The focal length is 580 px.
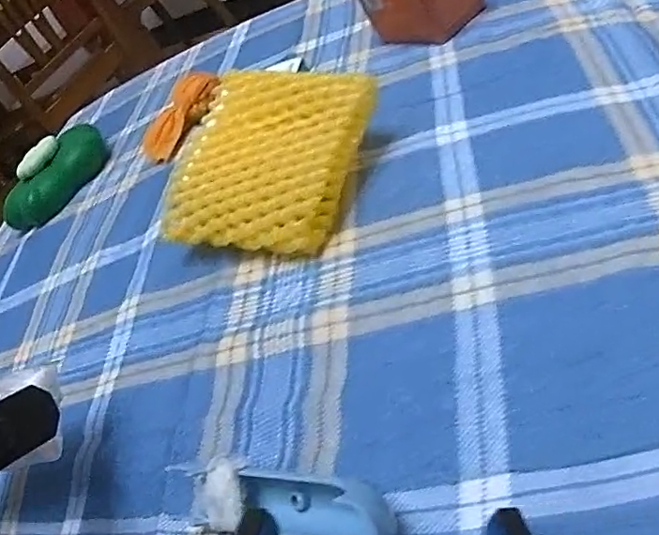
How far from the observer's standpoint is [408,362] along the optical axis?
0.16 metres

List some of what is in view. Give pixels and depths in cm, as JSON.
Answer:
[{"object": "small white cotton wad", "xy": [220, 481], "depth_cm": 14.6}, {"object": "light blue plastic hook", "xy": [329, 509], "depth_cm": 12.9}]

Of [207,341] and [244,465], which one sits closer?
[244,465]

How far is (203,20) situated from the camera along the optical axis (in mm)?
2366

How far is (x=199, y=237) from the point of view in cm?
23.3

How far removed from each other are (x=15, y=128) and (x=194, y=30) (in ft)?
4.12

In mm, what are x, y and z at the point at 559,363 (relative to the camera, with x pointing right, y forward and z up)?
(60, 141, -24)

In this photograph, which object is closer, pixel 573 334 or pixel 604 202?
pixel 573 334

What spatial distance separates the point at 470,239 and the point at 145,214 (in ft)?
0.62

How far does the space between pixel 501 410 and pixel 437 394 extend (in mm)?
19

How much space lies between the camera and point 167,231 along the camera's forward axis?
0.794 feet

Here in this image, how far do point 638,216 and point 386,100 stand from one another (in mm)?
141

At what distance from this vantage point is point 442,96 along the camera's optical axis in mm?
250

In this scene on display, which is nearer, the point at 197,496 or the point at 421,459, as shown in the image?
the point at 421,459

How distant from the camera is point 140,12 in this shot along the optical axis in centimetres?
190.0

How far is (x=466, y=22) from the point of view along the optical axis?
0.949 ft

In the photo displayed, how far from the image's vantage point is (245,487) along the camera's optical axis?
14.8cm

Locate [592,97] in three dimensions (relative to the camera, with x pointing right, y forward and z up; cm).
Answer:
(10.2, 20.7, 7.2)
